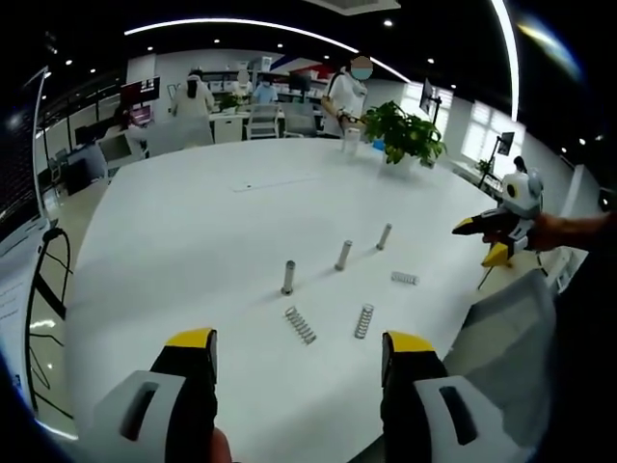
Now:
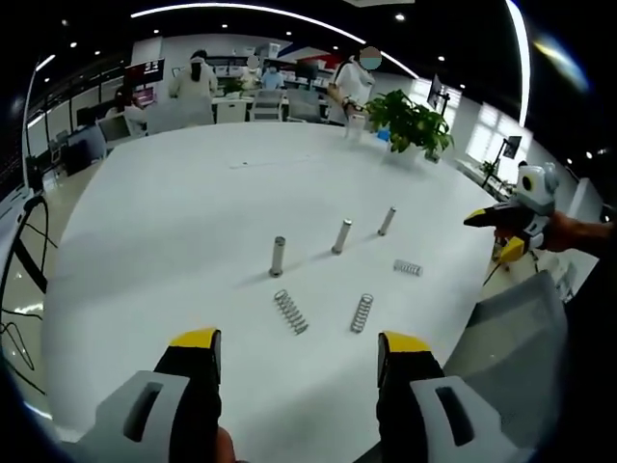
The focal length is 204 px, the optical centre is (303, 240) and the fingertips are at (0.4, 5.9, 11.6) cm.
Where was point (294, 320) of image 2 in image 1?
[303, 332]
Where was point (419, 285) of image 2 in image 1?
[416, 293]
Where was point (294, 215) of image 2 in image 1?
[298, 236]
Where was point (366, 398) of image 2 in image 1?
[370, 404]
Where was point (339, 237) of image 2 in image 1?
[341, 256]
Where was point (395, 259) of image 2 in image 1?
[393, 271]
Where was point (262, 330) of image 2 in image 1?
[276, 343]
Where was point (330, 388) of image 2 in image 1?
[337, 397]
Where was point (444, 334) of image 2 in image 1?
[440, 336]
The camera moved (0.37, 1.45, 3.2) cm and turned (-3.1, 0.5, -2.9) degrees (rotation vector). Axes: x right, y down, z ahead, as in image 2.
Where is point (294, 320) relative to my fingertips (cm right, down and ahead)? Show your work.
Same point in image 1: (303, 332)
Lens distortion: small
Without the rotation = (303, 332) rotated by (3.1, -0.5, 2.9) degrees = (297, 319)
Shift in x = 297 - 294 = 3 px, too small to triangulate
Estimated depth ≈ 21.1 cm
Right of the camera ≈ -1.0 cm
Down from the camera ≈ 8.7 cm
Offset = (right, down, depth) - fingertips = (-1.0, 8.7, 21.1) - (0.4, 5.9, 11.6) = (-1.4, 2.8, 9.5) cm
Between the fingers? no
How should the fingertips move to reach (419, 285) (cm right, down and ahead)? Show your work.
Same point in image 1: (416, 293)
Lens distortion: too large to triangulate
Estimated depth ≈ 27.9 cm
Right of the camera ≈ 18.5 cm
Down from the camera ≈ 7.1 cm
Offset = (right, down, depth) - fingertips = (18.5, 7.1, 27.9) - (0.4, 5.9, 11.6) = (18.1, 1.2, 16.3) cm
Between the fingers? no
